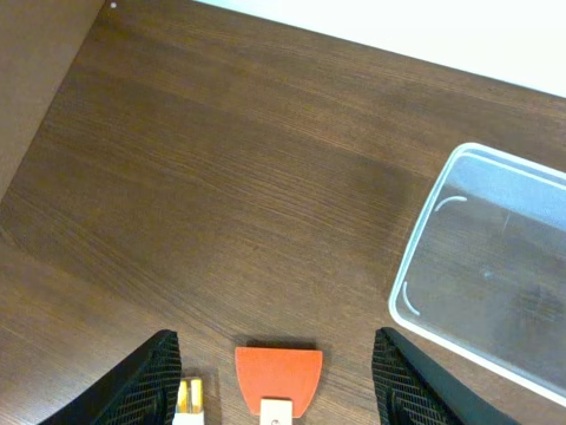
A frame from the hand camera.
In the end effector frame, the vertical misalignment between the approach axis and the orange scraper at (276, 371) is 27.2 centimetres down.
